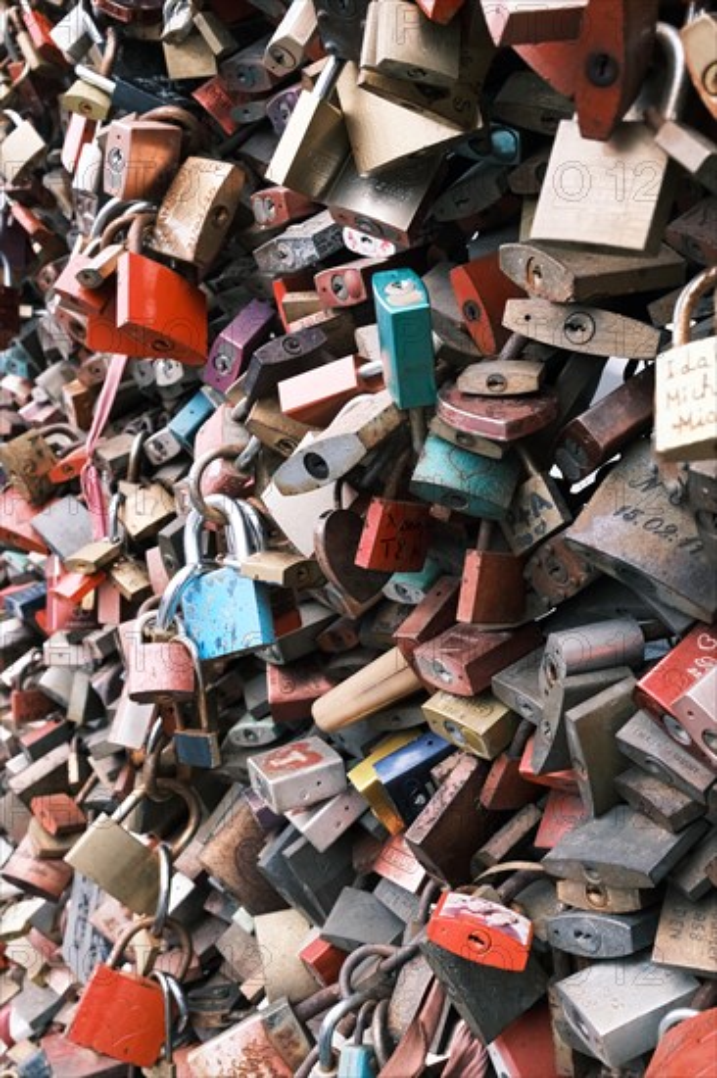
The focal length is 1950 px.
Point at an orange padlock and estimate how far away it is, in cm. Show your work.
Position in the image: (151, 310)
Edge pixels: (116, 222), (189, 365)
Size in the image = √((189 − 116)² + (365 − 222)²) = 161 px
Real size ≈ 7.0 cm
Distance from the camera = focal length × real size ÷ size in the image = 1950 × 7.0 ÷ 161 = 84.8 cm
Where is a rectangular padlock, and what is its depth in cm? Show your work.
Position in the image: (298, 773)
Edge pixels: (251, 779), (343, 769)
Size in the image = √((343 − 251)² + (779 − 769)²) = 93 px
Real size ≈ 3.9 cm
Distance from the camera = focal length × real size ÷ size in the image = 1950 × 3.9 ÷ 93 = 81.8 cm
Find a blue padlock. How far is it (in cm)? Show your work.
Position in the image: (220, 588)
Edge pixels: (220, 494), (222, 657)
Size in the image = √((222 − 220)² + (657 − 494)²) = 163 px
Real size ≈ 6.7 cm
Distance from the camera = focal length × real size ÷ size in the image = 1950 × 6.7 ÷ 163 = 80.2 cm
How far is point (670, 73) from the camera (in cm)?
60.9
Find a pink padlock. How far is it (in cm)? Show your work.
Position in the image: (155, 665)
Edge pixels: (134, 624), (177, 698)
Size in the image = √((177 − 134)² + (698 − 624)²) = 86 px
Real size ≈ 3.6 cm
Distance from the camera = focal length × real size ÷ size in the image = 1950 × 3.6 ÷ 86 = 81.6 cm
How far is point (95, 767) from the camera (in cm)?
101.2
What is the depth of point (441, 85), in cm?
68.4
